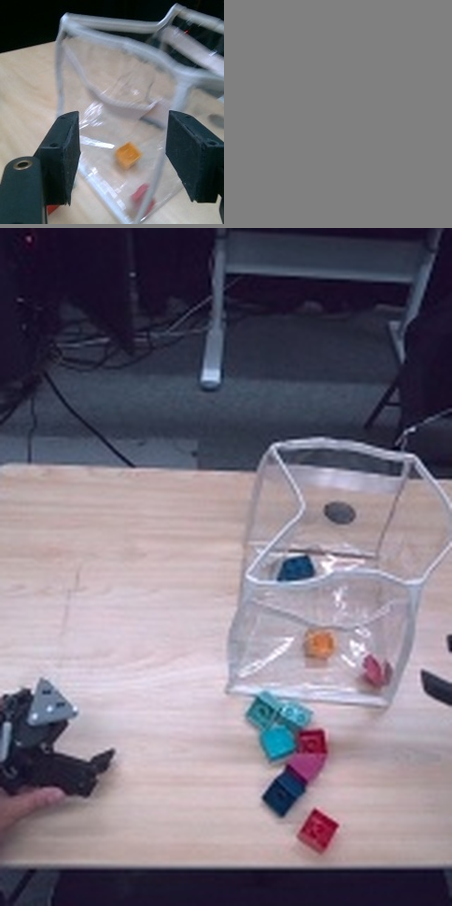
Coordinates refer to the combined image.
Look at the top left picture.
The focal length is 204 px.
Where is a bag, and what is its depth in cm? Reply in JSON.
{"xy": [110, 22], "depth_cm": 25.7}
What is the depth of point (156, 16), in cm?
154.0
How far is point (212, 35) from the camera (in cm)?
32.8
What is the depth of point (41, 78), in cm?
51.0
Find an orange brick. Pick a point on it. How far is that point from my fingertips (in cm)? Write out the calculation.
Where the fingertips would meet: at (123, 124), depth ~ 11.2 cm
Orange brick: at (129, 154), depth ~ 33.0 cm
Forward = object depth - fingertip depth = 33.0 - 11.2 = 21.8 cm
Right of the fingertips ~ 2.7 cm
Down from the fingertips ~ 6.2 cm
Straight-line distance = sqrt(forward**2 + right**2 + down**2) = sqrt(21.8**2 + 2.7**2 + 6.2**2) = 22.8 cm
